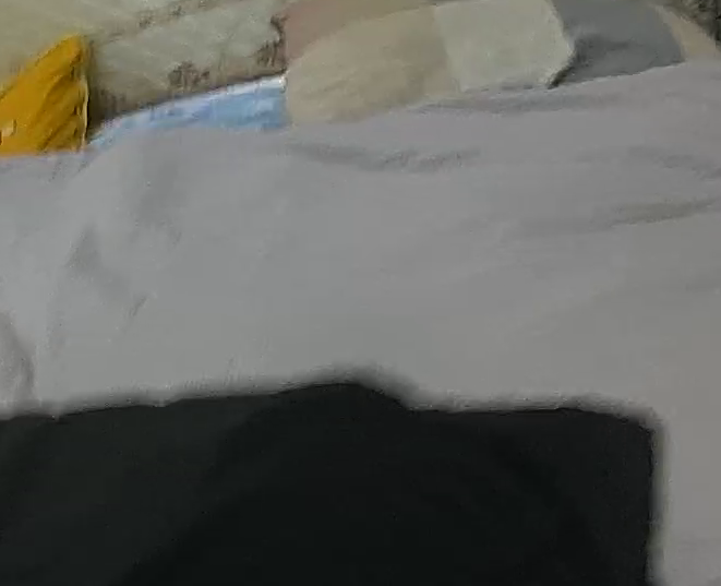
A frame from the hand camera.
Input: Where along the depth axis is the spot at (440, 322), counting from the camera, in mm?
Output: 481 mm.
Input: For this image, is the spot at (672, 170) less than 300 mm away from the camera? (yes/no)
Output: No.
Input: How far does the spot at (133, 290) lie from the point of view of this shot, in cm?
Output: 58.3 cm.
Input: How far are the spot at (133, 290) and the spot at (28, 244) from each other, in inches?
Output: 8.1 in.
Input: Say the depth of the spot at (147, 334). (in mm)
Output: 526 mm.
